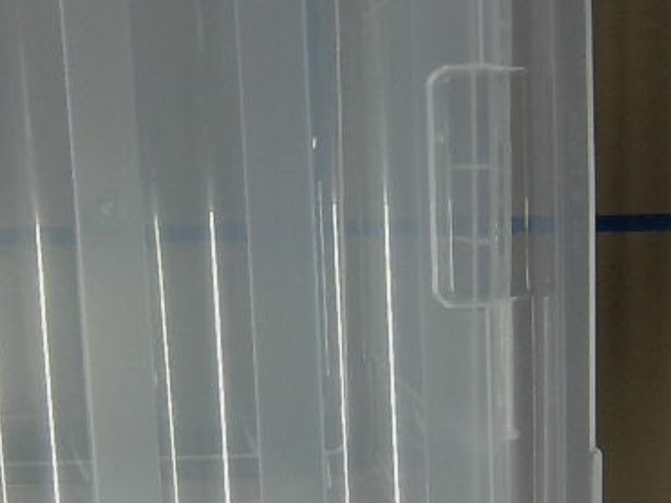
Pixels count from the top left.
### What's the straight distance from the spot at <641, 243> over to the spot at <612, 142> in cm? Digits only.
6.2

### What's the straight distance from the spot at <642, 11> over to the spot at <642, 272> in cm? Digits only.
14.9

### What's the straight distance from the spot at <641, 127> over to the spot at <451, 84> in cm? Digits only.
20.7

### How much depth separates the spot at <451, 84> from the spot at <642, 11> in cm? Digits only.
15.4

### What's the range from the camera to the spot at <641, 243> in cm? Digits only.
50.5

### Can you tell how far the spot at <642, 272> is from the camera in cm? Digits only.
50.7

